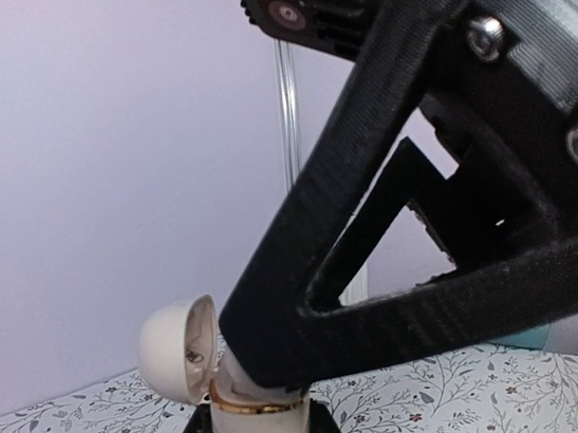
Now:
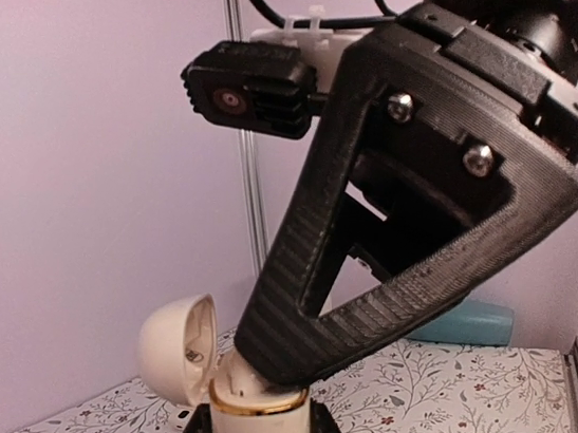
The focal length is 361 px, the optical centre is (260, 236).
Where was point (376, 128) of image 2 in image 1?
moved
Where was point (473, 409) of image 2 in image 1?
[503, 412]
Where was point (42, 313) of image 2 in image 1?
[74, 287]
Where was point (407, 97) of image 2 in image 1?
moved
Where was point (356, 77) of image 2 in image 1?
moved
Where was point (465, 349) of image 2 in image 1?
[499, 349]
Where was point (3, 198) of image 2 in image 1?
[40, 172]
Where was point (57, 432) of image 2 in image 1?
[81, 407]
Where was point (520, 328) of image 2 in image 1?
[556, 333]
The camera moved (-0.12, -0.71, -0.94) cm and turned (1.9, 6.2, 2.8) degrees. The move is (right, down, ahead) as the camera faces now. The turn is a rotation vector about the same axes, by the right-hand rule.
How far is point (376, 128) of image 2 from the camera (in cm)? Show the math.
Same point in image 1: it moved, so can't triangulate
Depth ≈ 7.7 cm
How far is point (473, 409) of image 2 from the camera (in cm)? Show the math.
Same point in image 1: (503, 412)
Lens distortion: too large to triangulate
Depth ≈ 40.1 cm
